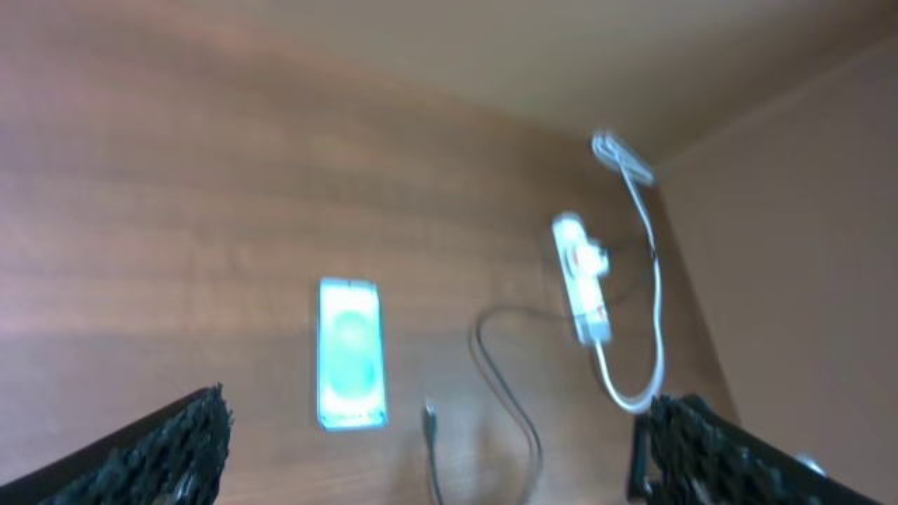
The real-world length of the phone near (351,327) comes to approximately 15.6 centimeters.
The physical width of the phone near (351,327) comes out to 7.1 centimeters.
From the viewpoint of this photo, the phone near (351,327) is 48.8 centimeters away.
